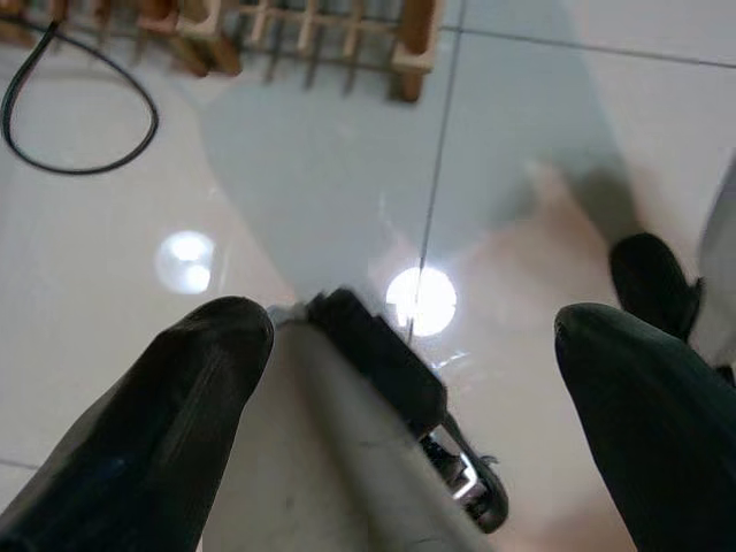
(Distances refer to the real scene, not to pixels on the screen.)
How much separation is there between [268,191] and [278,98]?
0.363 feet

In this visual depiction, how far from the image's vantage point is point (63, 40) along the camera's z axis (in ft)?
1.787

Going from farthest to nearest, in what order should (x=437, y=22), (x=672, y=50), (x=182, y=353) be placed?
(x=672, y=50) > (x=437, y=22) > (x=182, y=353)

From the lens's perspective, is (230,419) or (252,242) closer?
(230,419)

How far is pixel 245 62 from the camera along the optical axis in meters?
0.545

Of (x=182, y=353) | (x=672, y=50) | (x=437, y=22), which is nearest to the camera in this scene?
(x=182, y=353)

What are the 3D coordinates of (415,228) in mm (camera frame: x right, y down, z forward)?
(56, -62, 546)

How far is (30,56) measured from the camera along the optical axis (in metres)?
0.548

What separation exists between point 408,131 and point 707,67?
35.4 cm

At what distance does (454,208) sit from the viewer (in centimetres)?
54.4

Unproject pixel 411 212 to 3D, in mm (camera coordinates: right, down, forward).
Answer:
(51, -81, 546)

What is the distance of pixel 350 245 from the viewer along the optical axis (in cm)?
54.7

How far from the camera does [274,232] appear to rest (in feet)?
1.799

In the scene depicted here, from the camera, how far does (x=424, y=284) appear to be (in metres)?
0.546

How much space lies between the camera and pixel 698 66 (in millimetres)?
532

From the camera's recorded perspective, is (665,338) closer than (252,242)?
Yes

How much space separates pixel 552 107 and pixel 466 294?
24.2 centimetres

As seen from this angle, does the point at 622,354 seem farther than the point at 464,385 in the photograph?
No

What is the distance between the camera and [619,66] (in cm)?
53.6

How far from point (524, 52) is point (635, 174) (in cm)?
19.2

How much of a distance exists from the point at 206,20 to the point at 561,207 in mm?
424

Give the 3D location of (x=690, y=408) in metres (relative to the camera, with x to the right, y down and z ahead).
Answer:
(0.044, 0.017, 0.063)

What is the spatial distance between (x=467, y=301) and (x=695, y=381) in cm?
48.4
